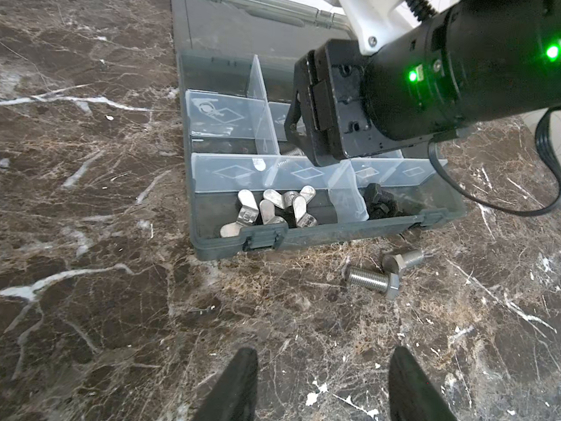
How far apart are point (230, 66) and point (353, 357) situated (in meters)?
0.302

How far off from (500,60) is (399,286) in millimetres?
243

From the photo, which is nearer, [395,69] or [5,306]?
[395,69]

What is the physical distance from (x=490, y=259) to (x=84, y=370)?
43.2cm

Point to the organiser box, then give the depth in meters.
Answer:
[328, 235], 0.265 meters

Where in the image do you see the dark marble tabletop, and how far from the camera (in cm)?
[44,322], 22.2 cm

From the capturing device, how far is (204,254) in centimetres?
24.6

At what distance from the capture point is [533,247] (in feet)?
1.283

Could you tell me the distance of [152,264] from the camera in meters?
0.254

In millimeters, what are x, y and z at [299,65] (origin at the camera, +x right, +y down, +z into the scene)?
(13, -88, 185)

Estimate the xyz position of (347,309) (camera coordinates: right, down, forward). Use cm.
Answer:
(6.6, 8.8, 27.8)

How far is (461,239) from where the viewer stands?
35.7 centimetres

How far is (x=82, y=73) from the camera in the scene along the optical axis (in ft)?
1.039

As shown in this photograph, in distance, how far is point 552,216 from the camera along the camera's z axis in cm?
43.8

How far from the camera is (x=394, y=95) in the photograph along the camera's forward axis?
15.3 cm

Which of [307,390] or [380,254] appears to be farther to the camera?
[380,254]

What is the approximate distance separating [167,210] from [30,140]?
0.395 ft

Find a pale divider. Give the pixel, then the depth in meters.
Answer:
(348, 197), 0.287 meters

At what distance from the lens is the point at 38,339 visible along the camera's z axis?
0.714 ft

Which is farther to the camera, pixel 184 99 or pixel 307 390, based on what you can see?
pixel 184 99
